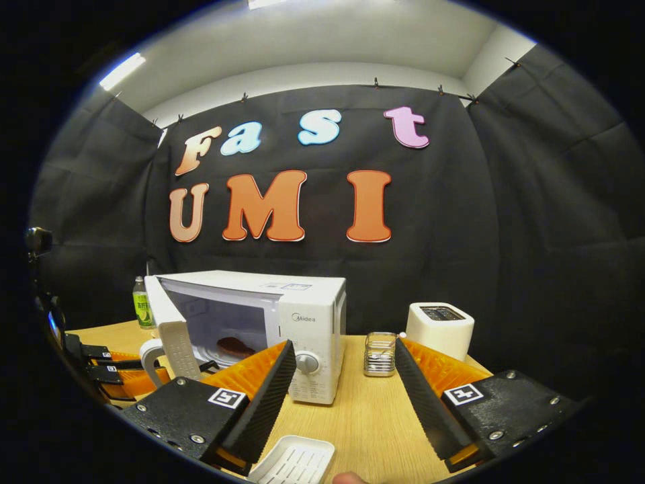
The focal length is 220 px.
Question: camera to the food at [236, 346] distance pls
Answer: Roughly 43.1 cm

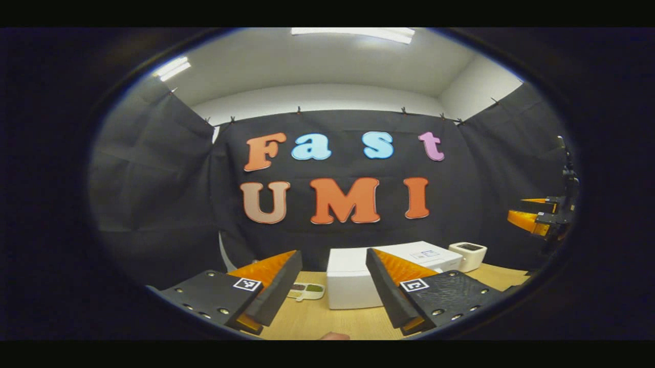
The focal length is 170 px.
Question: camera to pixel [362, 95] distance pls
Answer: Roughly 174.3 cm

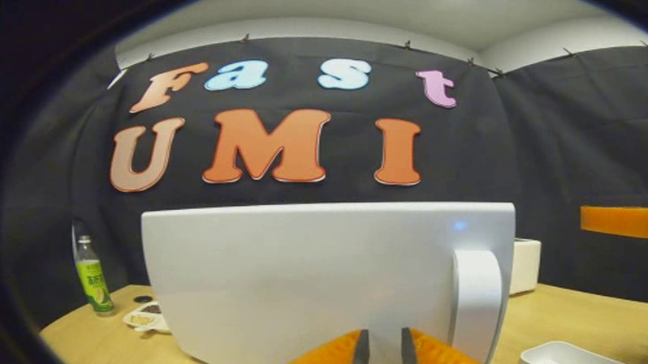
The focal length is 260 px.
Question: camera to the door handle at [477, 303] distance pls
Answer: Roughly 10.1 cm

